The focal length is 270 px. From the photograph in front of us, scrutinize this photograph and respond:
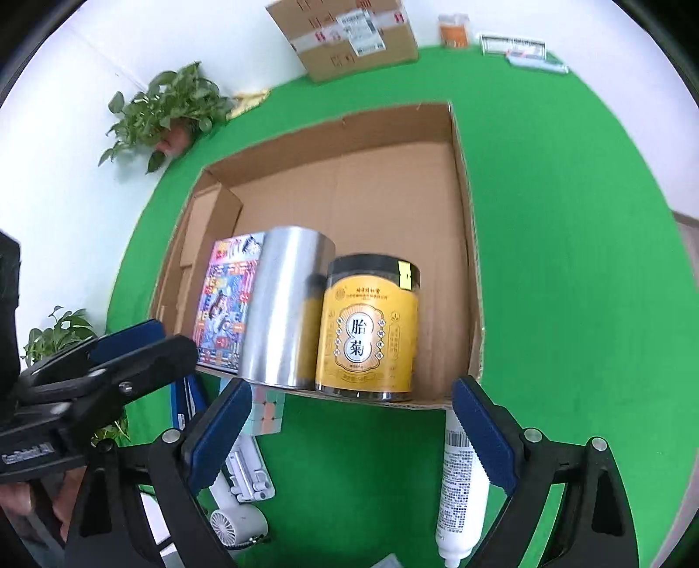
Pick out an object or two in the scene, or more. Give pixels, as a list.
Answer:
- colored cube [264, 411]
- white fan [240, 520]
- white tube [459, 481]

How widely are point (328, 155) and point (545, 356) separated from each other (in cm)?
39.1

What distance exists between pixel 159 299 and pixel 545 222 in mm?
525

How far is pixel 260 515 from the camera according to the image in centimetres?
25.4

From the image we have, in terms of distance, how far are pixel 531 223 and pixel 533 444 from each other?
273 mm

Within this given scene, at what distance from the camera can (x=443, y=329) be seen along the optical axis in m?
0.25

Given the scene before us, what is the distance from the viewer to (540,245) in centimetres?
23.5

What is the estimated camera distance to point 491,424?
0.07 m

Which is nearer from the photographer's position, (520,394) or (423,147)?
(520,394)

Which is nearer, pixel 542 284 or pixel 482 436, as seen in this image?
pixel 482 436

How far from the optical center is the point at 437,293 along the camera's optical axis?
261 mm

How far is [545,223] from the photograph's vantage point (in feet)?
0.78

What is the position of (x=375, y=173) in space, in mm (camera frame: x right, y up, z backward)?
(37, 177, -333)

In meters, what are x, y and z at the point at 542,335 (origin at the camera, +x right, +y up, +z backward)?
(0.190, -0.031, -0.214)

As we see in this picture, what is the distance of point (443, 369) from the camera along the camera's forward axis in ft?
0.78

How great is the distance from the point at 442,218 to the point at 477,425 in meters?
0.25

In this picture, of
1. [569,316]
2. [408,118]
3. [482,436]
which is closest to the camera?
[482,436]

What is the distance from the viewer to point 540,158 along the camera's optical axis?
25.9 centimetres
